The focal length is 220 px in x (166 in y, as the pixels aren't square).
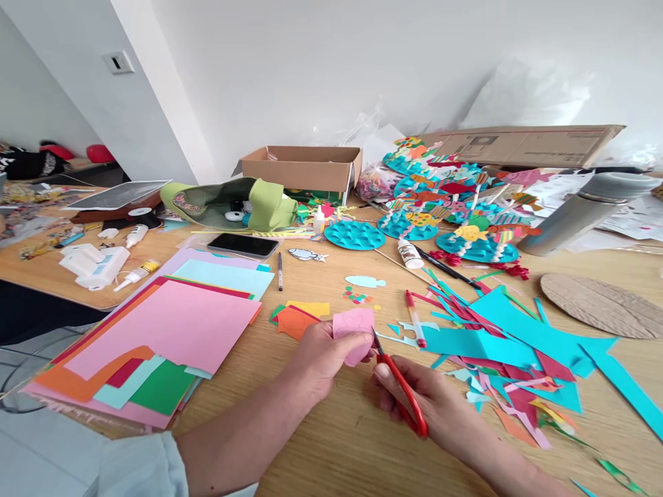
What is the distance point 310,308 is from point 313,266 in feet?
0.404

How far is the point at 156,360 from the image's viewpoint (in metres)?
0.268

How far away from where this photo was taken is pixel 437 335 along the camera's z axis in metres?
0.354

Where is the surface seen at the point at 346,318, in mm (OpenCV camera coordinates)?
(17, 121, 290)

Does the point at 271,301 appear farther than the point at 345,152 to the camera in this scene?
No

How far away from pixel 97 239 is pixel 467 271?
92.8cm

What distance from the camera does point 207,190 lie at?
18.04 inches

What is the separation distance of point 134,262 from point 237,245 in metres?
0.251

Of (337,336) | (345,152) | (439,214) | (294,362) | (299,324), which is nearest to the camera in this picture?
(294,362)

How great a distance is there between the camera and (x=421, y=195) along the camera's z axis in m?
0.579

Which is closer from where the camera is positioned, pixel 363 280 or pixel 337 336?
pixel 337 336

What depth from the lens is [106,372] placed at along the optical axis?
246mm

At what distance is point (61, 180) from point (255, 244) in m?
1.423

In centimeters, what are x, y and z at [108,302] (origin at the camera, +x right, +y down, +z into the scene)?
(-43.1, 14.1, 34.7)

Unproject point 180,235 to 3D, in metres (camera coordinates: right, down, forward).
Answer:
(-0.433, -0.050, 0.554)

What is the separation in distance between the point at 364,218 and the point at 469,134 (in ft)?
1.746

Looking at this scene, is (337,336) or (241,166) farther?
(241,166)

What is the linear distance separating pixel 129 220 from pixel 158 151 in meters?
0.712

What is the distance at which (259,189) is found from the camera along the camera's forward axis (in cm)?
36.2

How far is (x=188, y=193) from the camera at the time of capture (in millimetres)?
430

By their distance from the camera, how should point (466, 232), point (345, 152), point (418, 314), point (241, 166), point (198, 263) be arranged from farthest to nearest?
point (345, 152)
point (241, 166)
point (466, 232)
point (198, 263)
point (418, 314)

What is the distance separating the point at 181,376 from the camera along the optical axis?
0.258 meters

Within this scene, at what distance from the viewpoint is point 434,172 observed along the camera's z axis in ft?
2.176
